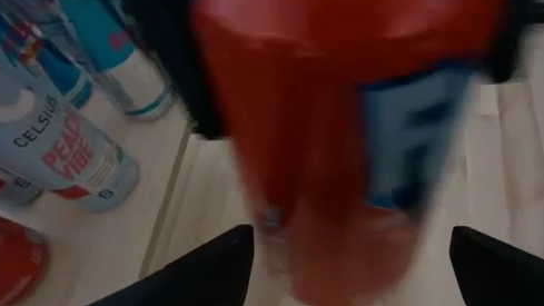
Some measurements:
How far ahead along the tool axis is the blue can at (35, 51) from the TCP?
0.213 m
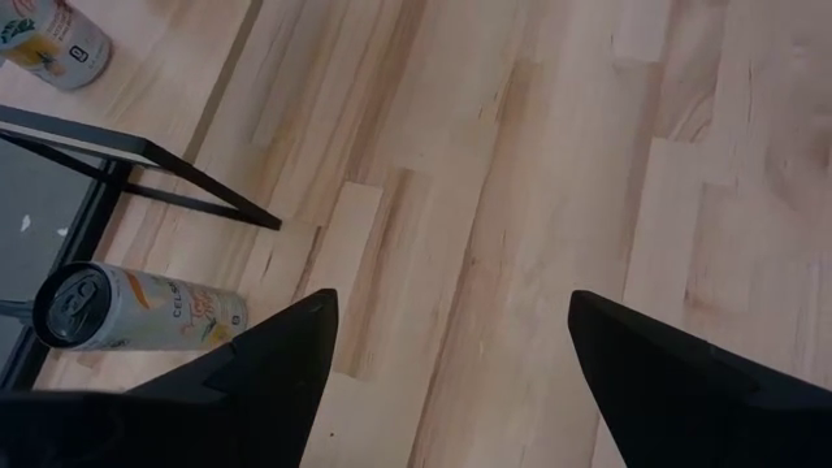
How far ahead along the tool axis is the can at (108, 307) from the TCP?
0.130 m
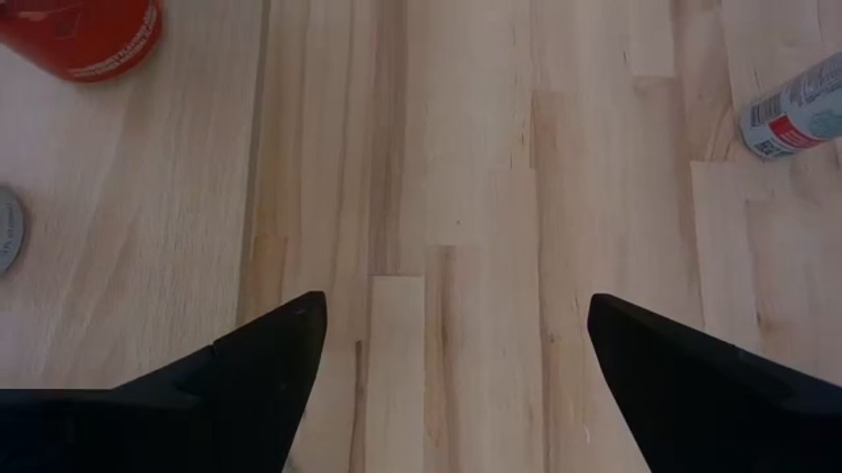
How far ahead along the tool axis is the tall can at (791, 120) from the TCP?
0.246 m
